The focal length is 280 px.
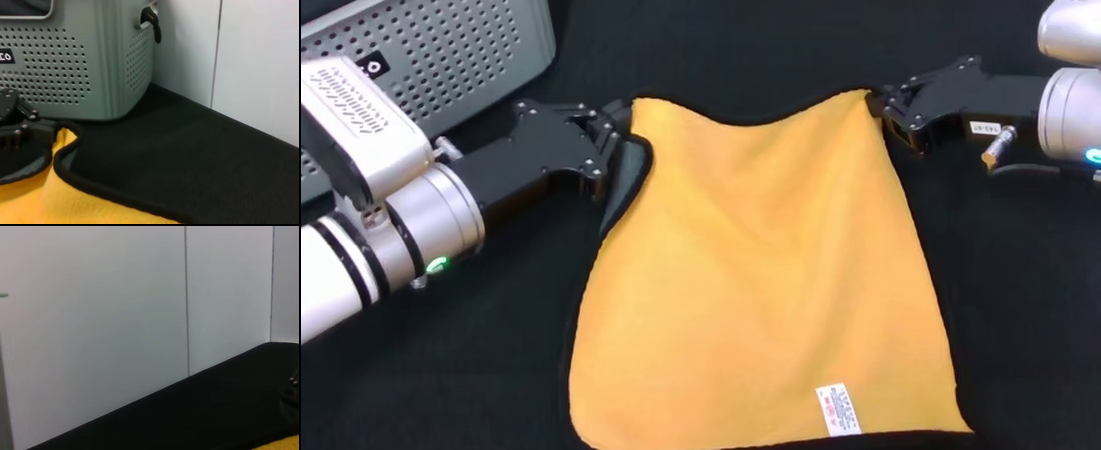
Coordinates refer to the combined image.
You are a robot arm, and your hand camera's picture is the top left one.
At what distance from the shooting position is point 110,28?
0.348 metres

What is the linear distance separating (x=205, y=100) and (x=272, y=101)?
136mm

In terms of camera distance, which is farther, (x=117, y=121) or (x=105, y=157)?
(x=117, y=121)

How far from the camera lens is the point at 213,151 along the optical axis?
37.1 centimetres

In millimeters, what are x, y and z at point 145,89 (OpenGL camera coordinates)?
(-14, 42, -514)

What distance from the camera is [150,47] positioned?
20.04 inches

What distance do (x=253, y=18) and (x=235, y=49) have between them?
0.180ft

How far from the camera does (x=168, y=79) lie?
0.600 metres

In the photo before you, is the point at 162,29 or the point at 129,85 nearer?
the point at 129,85

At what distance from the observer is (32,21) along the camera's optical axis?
0.330 metres

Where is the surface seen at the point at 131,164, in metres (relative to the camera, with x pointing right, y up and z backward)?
(-0.026, -0.062, -0.343)

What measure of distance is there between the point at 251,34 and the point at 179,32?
150 mm

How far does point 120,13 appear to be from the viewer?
0.346 meters

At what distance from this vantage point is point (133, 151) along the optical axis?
36.7 cm

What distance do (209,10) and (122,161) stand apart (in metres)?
0.289

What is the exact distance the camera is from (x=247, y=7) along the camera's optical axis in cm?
41.5

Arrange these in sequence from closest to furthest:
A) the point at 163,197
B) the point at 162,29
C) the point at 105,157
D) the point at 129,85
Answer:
the point at 163,197
the point at 105,157
the point at 129,85
the point at 162,29
